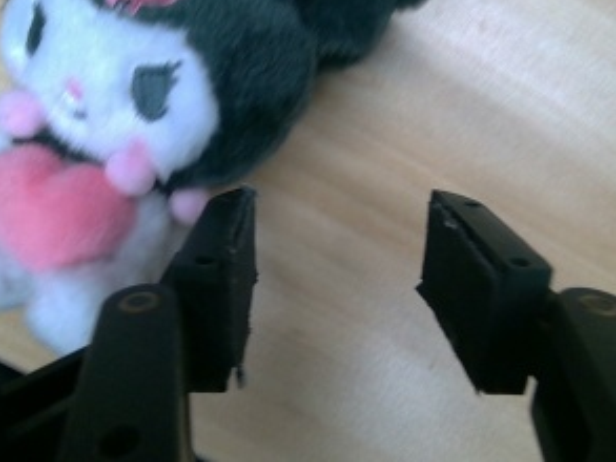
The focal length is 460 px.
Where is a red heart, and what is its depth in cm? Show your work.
Location: (55, 215)
Edges: (1, 156), (100, 256)
Size in pixels = sqrt((100 - 1)^2 + (256 - 156)^2) = 141 px
Physical size: about 2.8 cm
Distance = focal length * physical size / size in pixels = 460 * 2.8 / 141 = 9.1 cm
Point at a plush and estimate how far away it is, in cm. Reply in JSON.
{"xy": [167, 51], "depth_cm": 8.7}
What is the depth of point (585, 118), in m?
0.140
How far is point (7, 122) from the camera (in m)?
0.094
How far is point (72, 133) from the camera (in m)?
0.095
